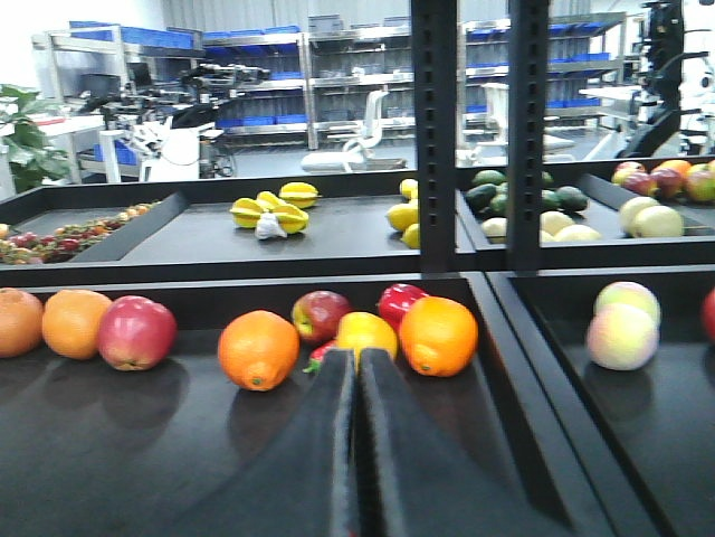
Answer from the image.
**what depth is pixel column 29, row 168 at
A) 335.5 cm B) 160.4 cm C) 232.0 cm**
C

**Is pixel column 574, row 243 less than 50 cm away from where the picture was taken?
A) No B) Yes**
A

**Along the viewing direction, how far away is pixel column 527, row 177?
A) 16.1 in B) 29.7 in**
B

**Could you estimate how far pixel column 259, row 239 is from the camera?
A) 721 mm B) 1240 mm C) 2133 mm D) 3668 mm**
B

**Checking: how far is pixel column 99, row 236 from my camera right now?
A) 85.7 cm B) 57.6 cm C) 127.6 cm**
C

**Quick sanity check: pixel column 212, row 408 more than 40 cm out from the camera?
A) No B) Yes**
B

